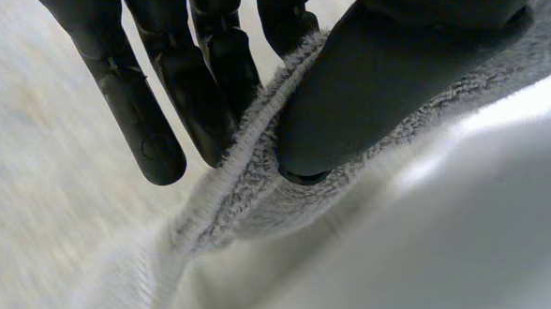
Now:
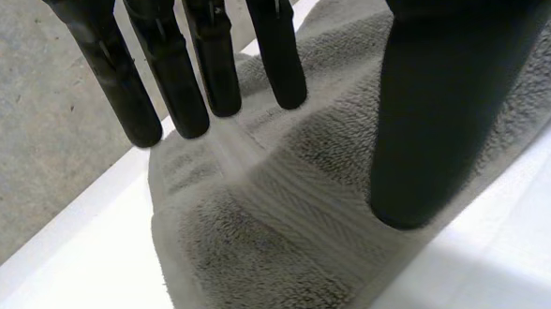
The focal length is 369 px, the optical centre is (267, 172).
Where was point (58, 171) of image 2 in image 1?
out of view
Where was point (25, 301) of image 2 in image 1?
out of view
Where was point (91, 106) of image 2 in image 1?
[216, 269]
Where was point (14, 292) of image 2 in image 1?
out of view
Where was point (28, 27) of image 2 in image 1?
[170, 192]
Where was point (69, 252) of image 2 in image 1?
out of view
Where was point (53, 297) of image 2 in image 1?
out of view
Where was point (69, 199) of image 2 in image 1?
out of view
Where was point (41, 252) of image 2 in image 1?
out of view
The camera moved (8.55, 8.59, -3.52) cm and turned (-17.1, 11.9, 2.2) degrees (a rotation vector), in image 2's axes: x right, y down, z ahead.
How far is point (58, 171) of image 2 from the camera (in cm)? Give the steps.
Match in image 1: out of view, so can't triangulate
Depth by eye ≈ 54.1 cm
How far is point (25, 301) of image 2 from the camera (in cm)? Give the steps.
Match in image 1: out of view, so can't triangulate
Depth by eye ≈ 36.9 cm
